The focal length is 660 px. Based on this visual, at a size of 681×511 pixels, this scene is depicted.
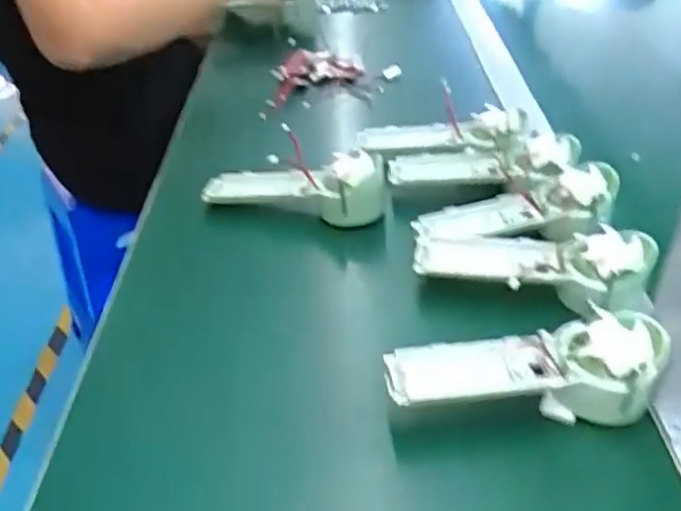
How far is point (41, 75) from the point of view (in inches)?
39.58

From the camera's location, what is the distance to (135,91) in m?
0.815

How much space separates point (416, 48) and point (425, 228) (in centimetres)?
45.6

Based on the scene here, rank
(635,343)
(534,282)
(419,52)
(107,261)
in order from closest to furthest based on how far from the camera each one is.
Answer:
(635,343) → (534,282) → (419,52) → (107,261)

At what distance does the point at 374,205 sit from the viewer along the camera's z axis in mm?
605

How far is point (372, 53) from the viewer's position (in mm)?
913

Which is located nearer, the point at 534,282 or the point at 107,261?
the point at 534,282

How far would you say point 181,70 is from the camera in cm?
74.0

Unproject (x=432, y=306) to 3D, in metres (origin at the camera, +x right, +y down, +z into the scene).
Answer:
(0.077, 0.043, 0.553)

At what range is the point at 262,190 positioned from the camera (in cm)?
63.8

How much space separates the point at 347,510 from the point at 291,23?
27.13 inches

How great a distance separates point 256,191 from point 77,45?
21.59 inches

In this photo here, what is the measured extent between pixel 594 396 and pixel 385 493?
0.358 meters

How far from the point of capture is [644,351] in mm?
416

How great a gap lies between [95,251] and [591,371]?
1.063m

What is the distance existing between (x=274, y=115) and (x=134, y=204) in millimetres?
371

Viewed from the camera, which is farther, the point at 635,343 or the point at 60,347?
the point at 60,347

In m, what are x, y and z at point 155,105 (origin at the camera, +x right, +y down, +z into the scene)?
(-0.232, -0.189, 0.817)

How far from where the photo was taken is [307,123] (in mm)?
843

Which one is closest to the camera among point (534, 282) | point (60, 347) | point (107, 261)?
point (534, 282)

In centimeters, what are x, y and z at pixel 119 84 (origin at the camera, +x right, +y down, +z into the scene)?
(-28.0, -21.6, 82.0)

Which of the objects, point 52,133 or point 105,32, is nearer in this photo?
point 105,32

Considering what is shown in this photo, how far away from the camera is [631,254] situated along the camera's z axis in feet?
1.650
